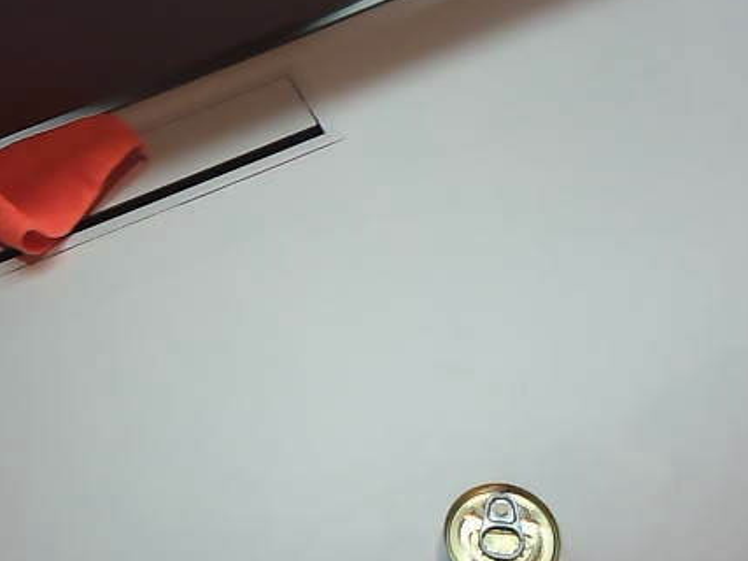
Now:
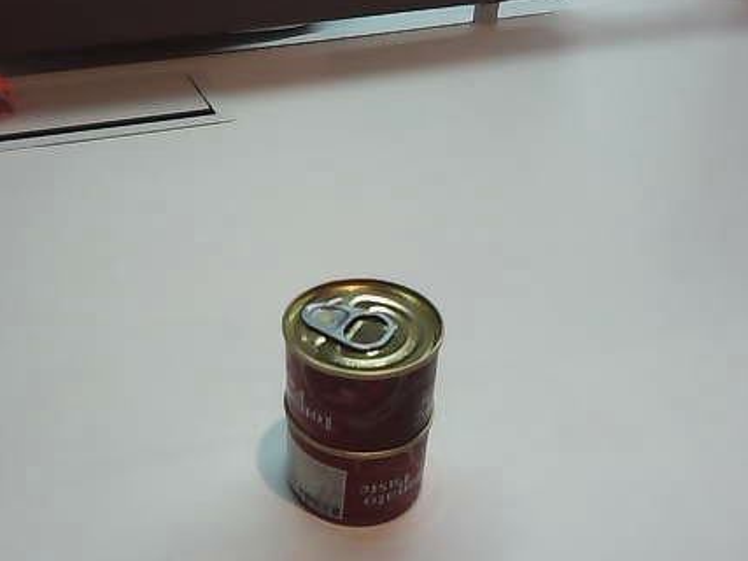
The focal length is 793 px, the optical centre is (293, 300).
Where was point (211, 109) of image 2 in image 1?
[318, 126]
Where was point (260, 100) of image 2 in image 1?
[362, 103]
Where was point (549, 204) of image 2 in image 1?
[654, 220]
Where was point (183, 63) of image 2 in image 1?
[281, 57]
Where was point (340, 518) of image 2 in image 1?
out of view
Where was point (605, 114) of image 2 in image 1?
[712, 69]
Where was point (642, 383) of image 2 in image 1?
[737, 447]
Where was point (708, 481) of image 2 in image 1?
out of view
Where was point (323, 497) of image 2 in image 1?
out of view
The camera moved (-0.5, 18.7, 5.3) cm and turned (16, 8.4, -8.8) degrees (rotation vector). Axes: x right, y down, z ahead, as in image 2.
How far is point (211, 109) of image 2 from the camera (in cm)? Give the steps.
In image 1: (318, 126)
Lens distortion: small
Corrected for the turn = (318, 126) rotated by (-16, -8.4, 8.8) degrees = (211, 346)
Disparity in y = 346 - 109 = 237 px
Pixels from centre = 346 - 300 = 46 px
Depth = (focal length × move down - pixels from centre × move ahead) / disparity = (793 × 18.7 - 46 × 5.3) / 237 = (14829.1 - 243.8) / 237 = 14585.3 / 237 = 61.5 cm
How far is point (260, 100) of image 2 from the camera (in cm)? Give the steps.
In image 1: (362, 103)
Lens distortion: small
Corrected for the turn = (362, 103) rotated by (-16, -8.4, 8.8) degrees = (257, 332)
Disparity in y = 332 - 100 = 232 px
Pixels from centre = 332 - 300 = 32 px
Depth = (focal length × move down - pixels from centre × move ahead) / disparity = (793 × 18.7 - 32 × 5.3) / 232 = (14829.1 - 169.6) / 232 = 14659.5 / 232 = 63.2 cm
